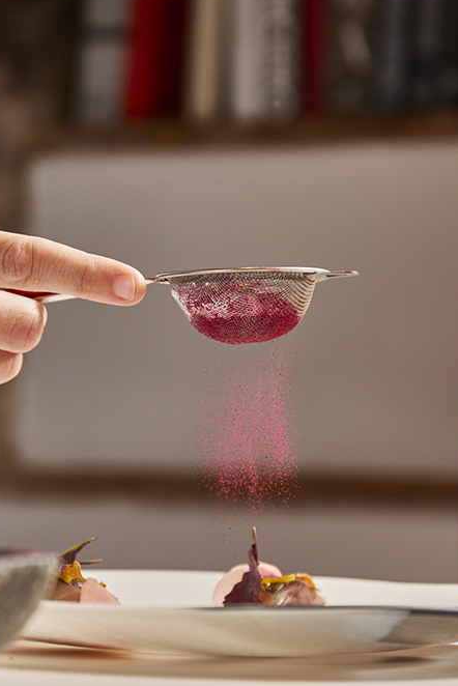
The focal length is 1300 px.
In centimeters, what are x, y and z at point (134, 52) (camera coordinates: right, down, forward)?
(-11, -33, 146)

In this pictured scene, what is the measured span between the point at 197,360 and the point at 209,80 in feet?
1.03

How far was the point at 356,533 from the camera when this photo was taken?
1.34 m

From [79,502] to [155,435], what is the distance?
0.12 meters

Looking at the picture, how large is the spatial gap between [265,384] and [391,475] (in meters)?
0.45

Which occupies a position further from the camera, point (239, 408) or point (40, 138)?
point (40, 138)

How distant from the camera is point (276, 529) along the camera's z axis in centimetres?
136

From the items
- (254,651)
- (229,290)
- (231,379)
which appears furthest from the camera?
(231,379)

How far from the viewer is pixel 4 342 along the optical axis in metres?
0.71

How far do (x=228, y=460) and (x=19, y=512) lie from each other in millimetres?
634

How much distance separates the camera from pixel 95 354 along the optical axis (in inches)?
60.9

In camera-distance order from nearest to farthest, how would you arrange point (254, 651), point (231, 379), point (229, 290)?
point (254, 651) < point (229, 290) < point (231, 379)

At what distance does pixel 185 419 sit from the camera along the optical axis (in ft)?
4.91

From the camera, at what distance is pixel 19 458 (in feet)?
5.18

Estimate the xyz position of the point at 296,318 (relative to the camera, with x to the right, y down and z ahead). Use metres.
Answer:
(0.04, -0.01, 0.78)

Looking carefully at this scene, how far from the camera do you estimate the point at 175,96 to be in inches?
58.1

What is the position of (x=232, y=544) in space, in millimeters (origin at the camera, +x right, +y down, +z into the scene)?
(4, 216, 1403)

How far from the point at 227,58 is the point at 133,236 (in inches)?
9.6

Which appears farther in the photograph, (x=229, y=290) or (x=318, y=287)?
(x=318, y=287)

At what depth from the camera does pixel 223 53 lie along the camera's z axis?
1413 millimetres

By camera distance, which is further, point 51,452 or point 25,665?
point 51,452

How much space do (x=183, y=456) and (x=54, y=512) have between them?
16 cm

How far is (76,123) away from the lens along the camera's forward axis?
1504 millimetres
